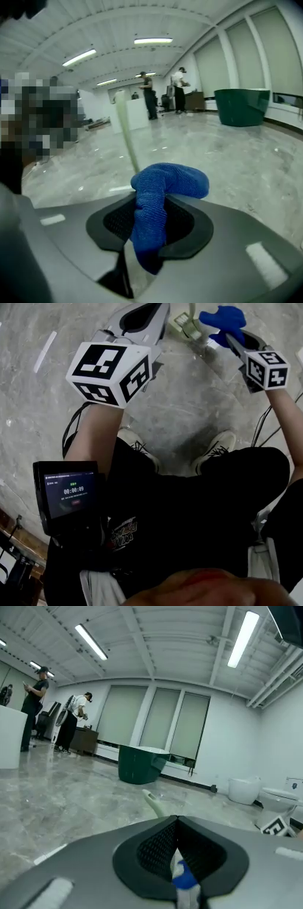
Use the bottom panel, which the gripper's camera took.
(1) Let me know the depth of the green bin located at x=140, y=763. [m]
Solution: 1.573
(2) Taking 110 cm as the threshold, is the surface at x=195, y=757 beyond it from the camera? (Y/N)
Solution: Y
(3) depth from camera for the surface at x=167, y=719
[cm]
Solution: 301.2
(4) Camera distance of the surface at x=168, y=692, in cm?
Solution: 309.0
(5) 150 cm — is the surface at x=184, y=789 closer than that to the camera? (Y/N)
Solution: N
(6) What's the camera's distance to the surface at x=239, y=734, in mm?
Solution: 2264
